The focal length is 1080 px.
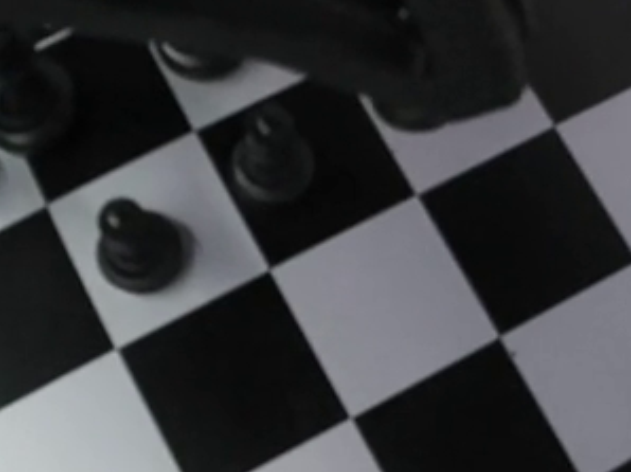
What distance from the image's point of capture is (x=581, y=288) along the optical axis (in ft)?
0.656

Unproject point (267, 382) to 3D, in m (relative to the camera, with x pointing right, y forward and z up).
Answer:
(-0.009, 0.195, -0.026)

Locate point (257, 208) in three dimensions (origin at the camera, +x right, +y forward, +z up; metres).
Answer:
(-0.011, 0.205, 0.005)

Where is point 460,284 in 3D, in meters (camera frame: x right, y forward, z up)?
(0.027, 0.200, -0.009)

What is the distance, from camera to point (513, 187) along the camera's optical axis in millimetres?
206

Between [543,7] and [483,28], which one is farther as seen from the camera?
[543,7]

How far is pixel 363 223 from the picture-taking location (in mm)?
204

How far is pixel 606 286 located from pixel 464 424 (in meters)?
0.038

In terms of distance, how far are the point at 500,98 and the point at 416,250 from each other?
5.0cm

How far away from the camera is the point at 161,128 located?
210 millimetres

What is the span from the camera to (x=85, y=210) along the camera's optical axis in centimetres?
20.5

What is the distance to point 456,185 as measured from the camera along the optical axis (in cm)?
20.6

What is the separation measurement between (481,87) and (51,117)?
0.089m

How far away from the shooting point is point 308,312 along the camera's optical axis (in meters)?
0.199

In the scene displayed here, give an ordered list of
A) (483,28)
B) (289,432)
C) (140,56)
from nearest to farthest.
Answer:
1. (483,28)
2. (289,432)
3. (140,56)

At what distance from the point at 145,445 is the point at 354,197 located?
60mm

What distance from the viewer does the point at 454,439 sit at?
19.1 centimetres

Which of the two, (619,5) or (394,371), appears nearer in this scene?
(394,371)

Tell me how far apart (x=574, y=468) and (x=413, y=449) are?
30 mm

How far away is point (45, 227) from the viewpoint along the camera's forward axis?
20.4cm

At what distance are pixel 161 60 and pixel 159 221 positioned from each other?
0.036 meters

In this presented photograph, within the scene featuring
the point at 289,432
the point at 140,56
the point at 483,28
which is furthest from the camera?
the point at 140,56

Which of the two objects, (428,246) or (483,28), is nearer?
(483,28)
